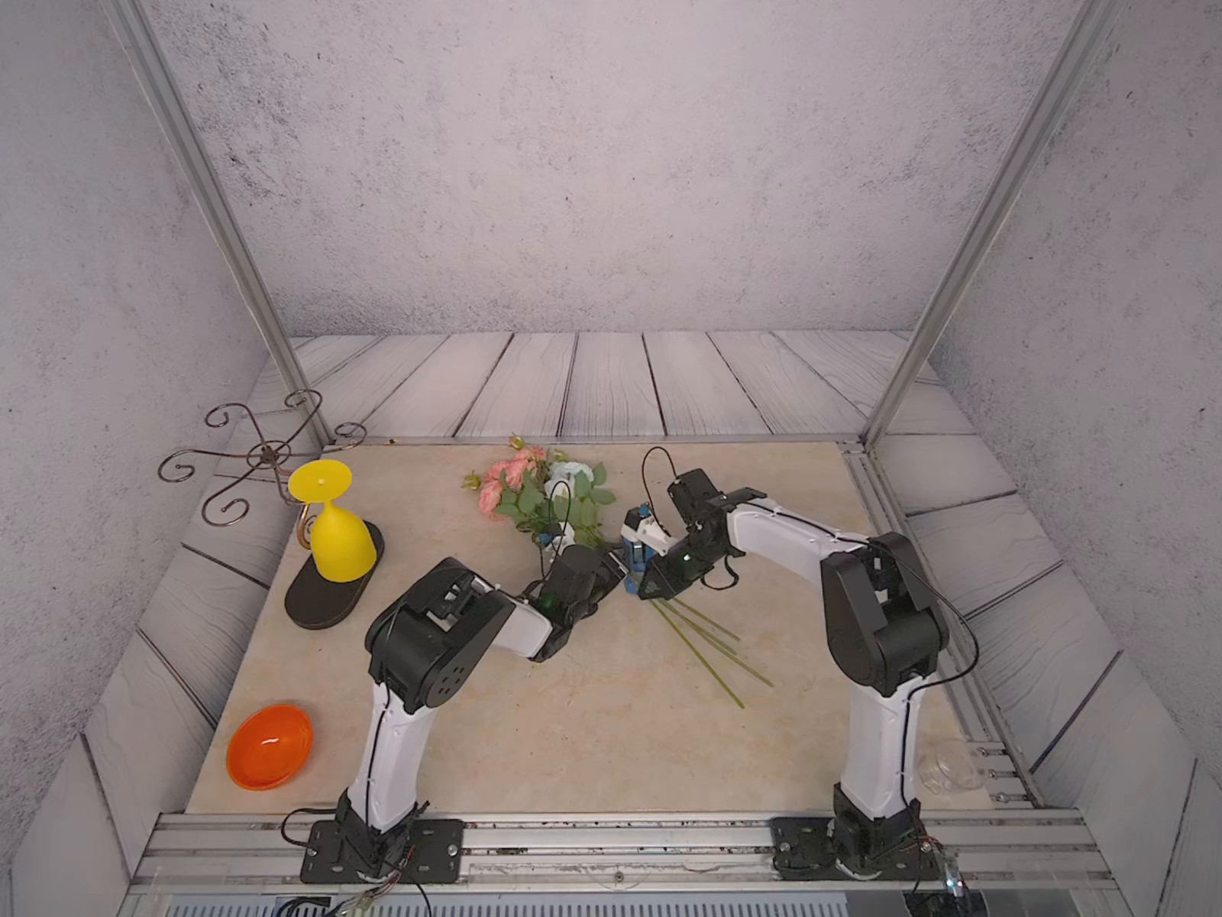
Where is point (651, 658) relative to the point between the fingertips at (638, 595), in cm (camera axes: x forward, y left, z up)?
-1.3, -1.9, -9.9
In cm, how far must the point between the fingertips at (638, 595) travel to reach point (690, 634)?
10.3
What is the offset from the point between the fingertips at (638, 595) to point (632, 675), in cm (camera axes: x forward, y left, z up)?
-3.8, 1.4, -11.8
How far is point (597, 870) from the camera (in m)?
0.736
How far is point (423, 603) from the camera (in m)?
0.573
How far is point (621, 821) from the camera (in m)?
0.779
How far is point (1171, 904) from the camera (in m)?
0.657
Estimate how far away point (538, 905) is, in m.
0.710
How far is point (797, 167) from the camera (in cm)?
86.2
